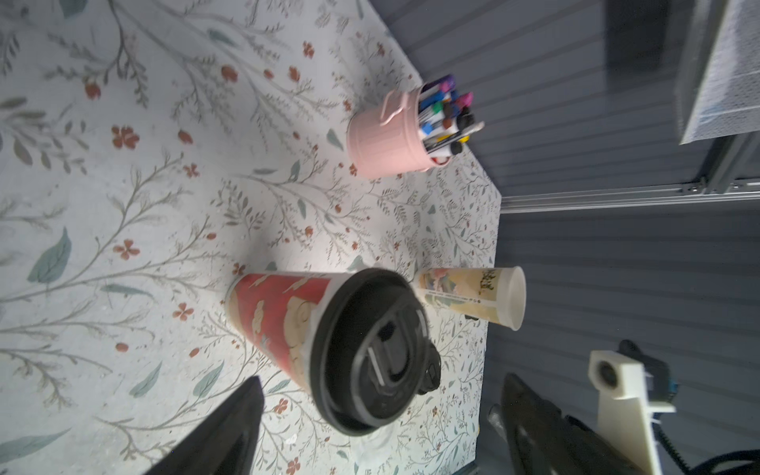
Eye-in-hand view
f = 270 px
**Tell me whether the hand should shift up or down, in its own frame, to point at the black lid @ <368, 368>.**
down

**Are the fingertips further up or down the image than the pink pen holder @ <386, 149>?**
down

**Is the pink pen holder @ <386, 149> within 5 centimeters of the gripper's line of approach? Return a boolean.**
true

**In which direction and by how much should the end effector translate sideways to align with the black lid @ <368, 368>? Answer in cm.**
left by 0.5 centimeters

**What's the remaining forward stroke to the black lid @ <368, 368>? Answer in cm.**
3.0 centimeters

